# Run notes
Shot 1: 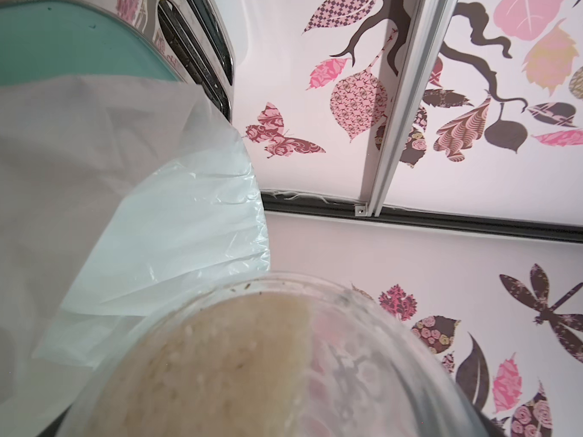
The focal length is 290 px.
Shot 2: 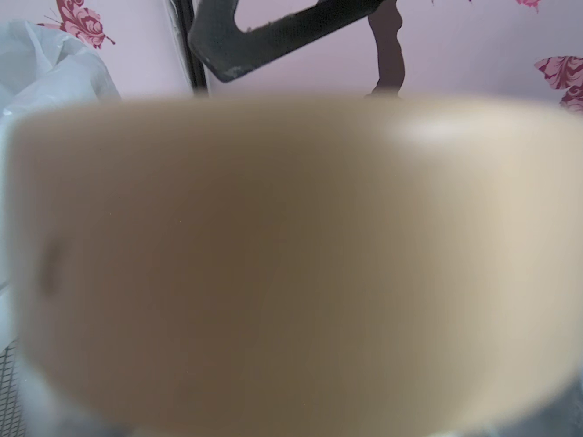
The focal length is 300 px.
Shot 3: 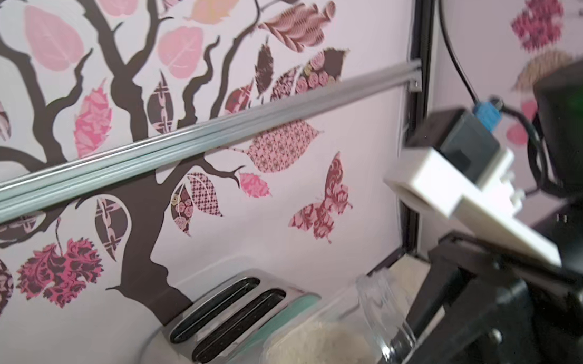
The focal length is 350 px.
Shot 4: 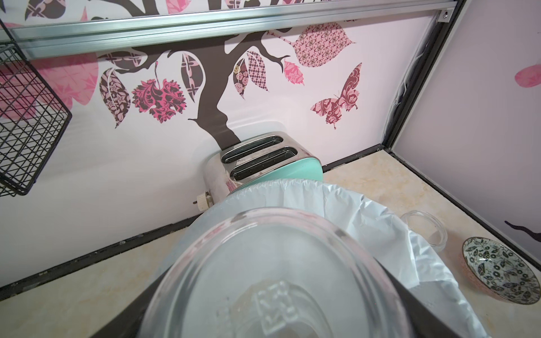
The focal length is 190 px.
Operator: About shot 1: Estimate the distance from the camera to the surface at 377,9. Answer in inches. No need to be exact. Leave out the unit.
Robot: 13
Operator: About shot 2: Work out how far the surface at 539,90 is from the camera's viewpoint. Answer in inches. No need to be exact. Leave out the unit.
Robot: 22
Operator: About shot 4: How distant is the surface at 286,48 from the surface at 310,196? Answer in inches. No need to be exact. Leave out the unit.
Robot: 13
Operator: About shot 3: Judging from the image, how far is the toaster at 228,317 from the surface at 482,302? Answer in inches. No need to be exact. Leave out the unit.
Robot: 15
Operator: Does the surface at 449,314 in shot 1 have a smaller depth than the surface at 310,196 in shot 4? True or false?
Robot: False.
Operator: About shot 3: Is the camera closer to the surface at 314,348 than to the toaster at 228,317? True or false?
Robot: True.
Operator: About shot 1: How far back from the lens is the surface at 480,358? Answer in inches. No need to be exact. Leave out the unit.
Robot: 27
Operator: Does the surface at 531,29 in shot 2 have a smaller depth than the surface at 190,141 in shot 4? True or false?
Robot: False.
